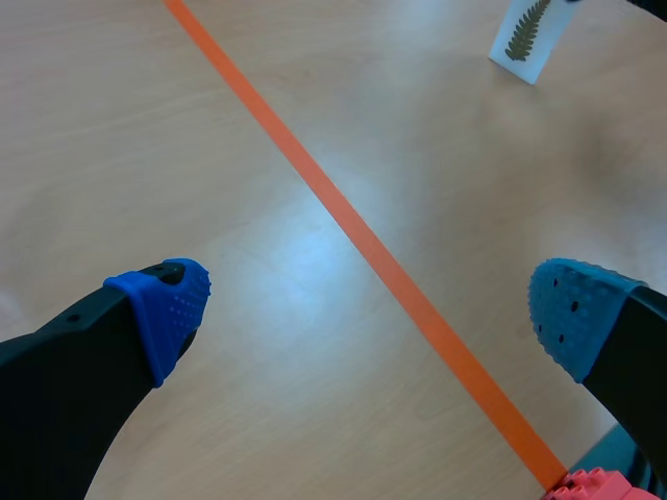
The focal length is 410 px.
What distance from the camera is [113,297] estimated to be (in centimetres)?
8.1

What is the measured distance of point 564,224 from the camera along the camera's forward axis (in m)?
0.34

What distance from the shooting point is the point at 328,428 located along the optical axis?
24.2 cm

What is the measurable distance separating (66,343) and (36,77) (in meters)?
0.40

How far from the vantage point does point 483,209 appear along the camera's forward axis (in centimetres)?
33.6

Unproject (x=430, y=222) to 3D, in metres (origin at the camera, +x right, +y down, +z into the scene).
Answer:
(0.074, -0.028, 0.324)

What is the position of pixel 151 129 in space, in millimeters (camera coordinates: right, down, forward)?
(-156, -108, 342)

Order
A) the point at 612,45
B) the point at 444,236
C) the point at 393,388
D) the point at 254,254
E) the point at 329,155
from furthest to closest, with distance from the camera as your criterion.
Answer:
the point at 612,45 → the point at 329,155 → the point at 444,236 → the point at 254,254 → the point at 393,388

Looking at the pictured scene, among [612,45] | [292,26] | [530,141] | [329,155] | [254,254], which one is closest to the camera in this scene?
[254,254]

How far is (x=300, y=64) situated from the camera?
0.40 m

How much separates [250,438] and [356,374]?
0.240 feet

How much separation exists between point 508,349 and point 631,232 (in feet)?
0.55

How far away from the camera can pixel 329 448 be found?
0.776 ft

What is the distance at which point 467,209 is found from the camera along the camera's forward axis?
33.4 cm

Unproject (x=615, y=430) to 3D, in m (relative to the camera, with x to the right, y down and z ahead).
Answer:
(0.176, 0.110, 0.257)

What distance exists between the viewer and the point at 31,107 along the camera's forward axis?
0.34 meters

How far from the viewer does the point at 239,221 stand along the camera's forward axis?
1.003 ft

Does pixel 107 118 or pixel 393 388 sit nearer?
pixel 393 388

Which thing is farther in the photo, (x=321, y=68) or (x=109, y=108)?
(x=321, y=68)

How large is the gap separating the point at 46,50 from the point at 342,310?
368 millimetres

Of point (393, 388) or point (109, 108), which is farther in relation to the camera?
point (109, 108)

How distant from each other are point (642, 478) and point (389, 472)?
15.4cm

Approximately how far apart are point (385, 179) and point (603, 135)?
0.23 m
